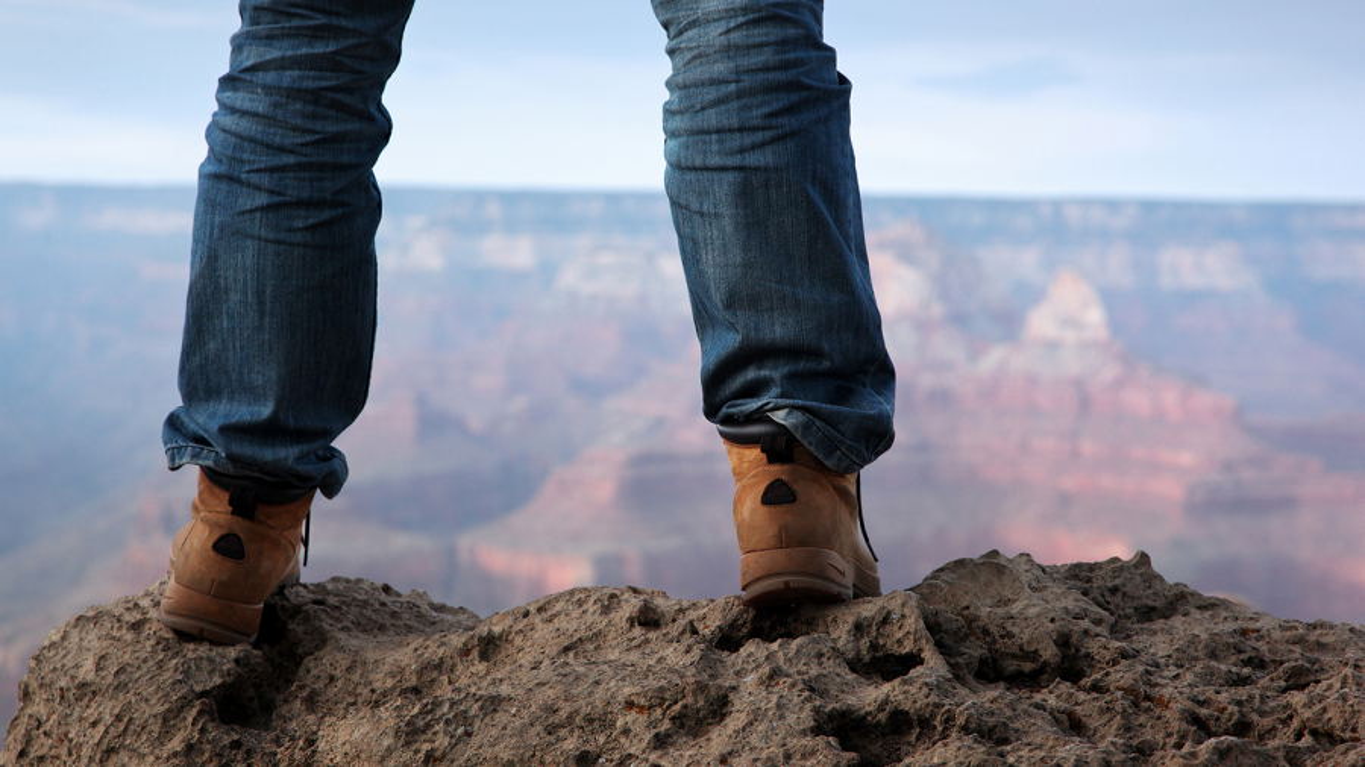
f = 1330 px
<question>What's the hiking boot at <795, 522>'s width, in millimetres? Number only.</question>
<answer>94</answer>
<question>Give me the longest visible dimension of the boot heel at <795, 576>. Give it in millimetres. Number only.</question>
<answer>79</answer>
